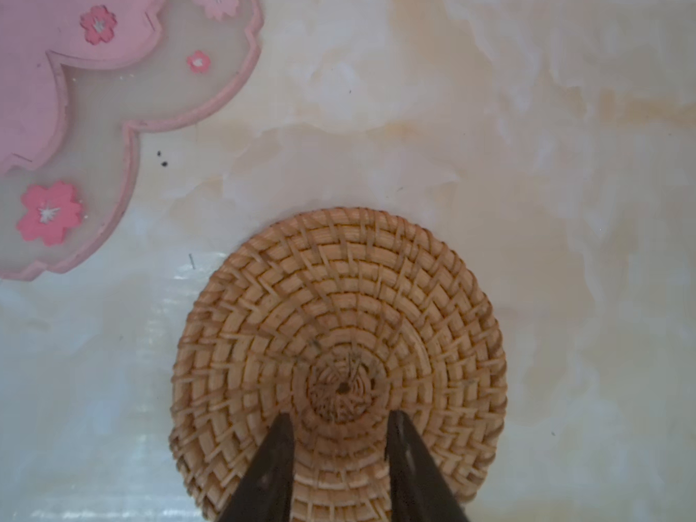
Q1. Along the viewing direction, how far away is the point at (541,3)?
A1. I'd say 121mm.

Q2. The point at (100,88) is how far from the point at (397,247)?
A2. Roughly 103mm in a straight line.

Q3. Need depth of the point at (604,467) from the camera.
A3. 133mm.

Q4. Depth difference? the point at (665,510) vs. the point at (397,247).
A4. Around 23mm, I think.

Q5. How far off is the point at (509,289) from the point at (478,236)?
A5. roughly 21mm

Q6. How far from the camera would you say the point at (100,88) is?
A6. The point at (100,88) sits about 101mm away.

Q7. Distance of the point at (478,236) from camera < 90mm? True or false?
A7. False.

